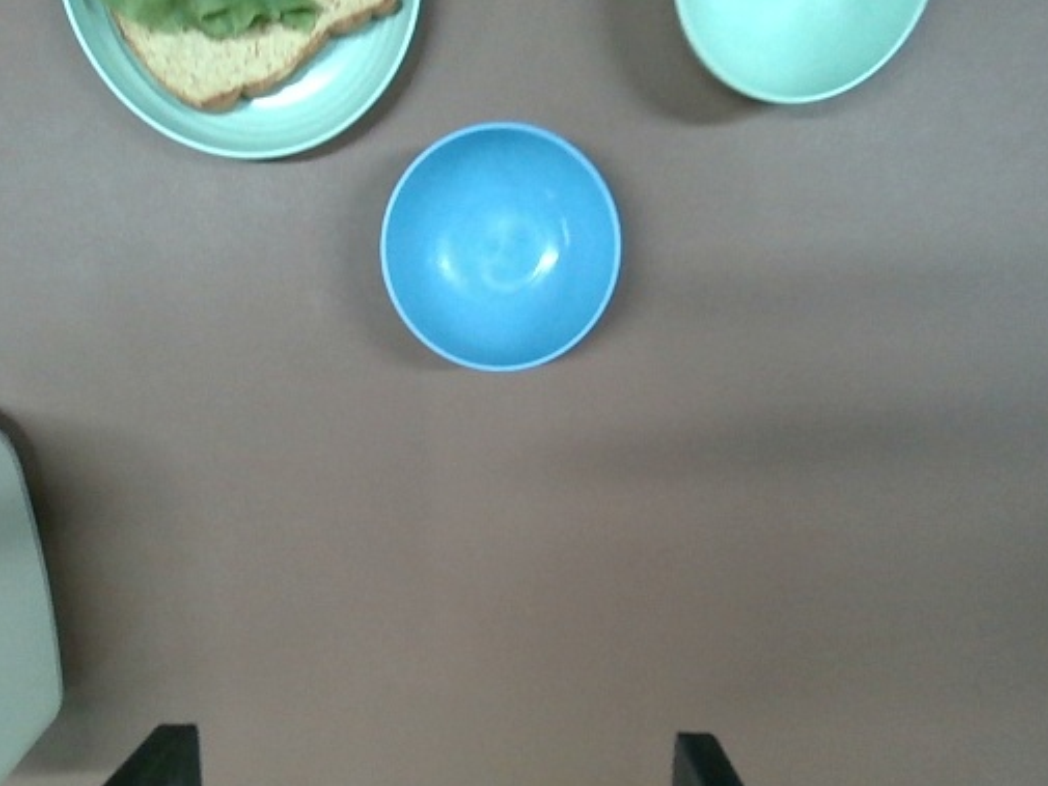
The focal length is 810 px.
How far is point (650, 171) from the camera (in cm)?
49.2
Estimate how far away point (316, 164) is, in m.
0.488
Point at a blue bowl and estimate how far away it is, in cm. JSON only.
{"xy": [503, 222], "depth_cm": 49.3}
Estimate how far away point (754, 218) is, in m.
0.500
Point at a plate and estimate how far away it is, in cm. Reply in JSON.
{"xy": [318, 104], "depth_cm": 47.1}
